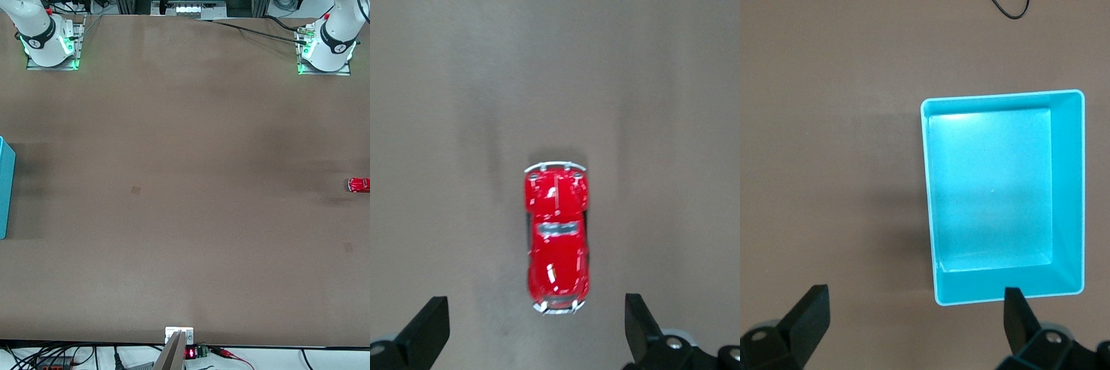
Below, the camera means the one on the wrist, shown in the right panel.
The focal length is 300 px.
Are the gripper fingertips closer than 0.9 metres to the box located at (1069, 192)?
yes

